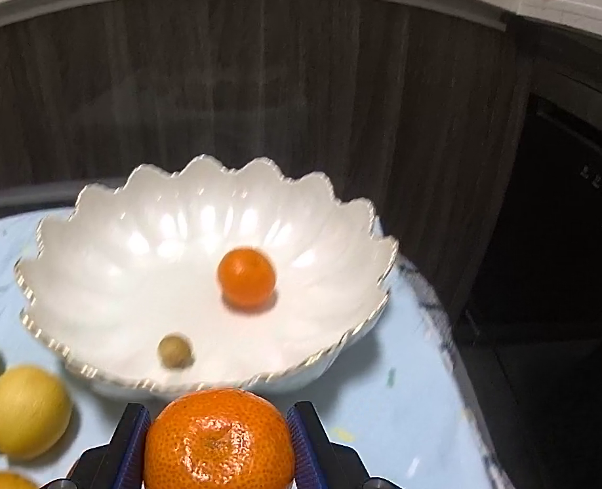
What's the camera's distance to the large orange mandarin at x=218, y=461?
8.8 cm
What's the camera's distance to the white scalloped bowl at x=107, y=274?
32.9 cm
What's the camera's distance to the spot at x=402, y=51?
57.6 cm
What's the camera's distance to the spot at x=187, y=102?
58.9 cm
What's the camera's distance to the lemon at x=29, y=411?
17.4 cm
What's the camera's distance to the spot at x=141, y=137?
60.8 cm
